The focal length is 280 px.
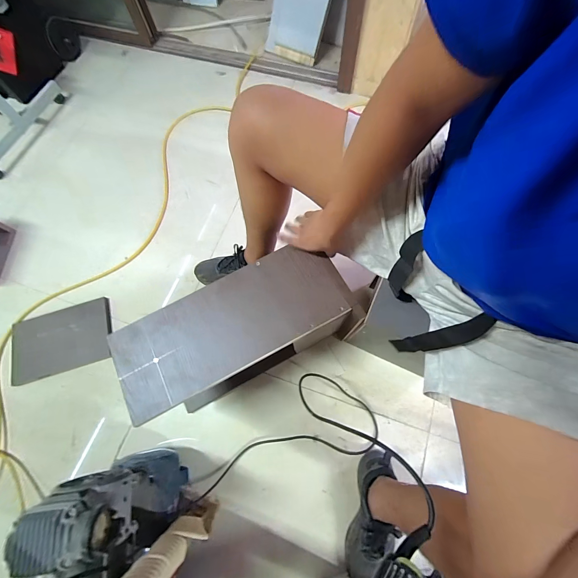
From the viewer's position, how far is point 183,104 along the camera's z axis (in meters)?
1.307

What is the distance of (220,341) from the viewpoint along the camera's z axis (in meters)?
0.591

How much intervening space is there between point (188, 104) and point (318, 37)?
68.2 centimetres

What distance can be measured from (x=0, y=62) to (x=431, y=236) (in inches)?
68.89

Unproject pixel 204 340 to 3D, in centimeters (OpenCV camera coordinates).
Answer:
(-17.9, 10.9, 59.3)

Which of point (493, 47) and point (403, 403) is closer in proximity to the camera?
point (493, 47)

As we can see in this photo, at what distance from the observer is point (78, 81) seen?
131.9 centimetres

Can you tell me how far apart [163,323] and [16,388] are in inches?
25.84

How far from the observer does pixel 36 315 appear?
927 millimetres

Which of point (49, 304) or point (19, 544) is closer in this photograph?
point (19, 544)

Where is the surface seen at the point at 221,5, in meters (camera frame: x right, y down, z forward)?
(-0.356, -1.492, 1.484)

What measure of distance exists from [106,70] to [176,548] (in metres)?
1.871

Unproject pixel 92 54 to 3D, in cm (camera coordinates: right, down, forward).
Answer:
(-95.5, -113.7, 136.3)

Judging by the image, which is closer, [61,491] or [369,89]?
[61,491]

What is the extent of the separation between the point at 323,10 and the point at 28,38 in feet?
4.146

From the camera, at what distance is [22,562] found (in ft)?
1.315

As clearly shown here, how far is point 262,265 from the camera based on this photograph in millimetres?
647

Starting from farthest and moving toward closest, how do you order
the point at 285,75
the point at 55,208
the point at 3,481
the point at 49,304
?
the point at 285,75
the point at 55,208
the point at 49,304
the point at 3,481

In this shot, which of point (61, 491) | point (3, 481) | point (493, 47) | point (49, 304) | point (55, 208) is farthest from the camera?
point (55, 208)

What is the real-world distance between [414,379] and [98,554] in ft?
2.544

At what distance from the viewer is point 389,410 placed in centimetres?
80.4

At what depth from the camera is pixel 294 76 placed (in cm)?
127.7

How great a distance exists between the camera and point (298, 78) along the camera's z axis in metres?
1.280
